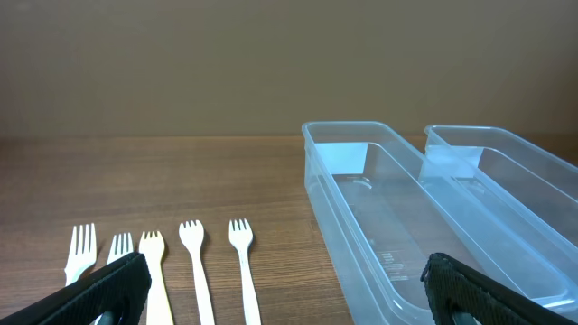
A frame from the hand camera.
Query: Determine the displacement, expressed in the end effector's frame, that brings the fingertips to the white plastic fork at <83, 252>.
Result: Left: 232 millimetres; down: 161 millimetres; forward: 178 millimetres
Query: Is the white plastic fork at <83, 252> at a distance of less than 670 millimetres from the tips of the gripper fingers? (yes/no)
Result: Yes
